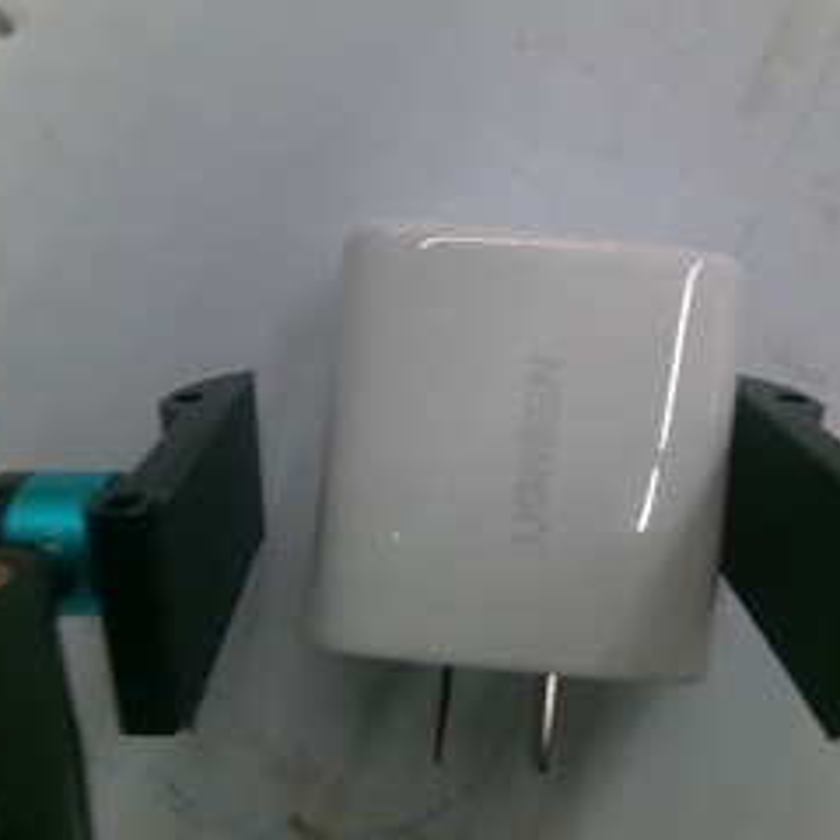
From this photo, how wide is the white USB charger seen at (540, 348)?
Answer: about 4.1 cm
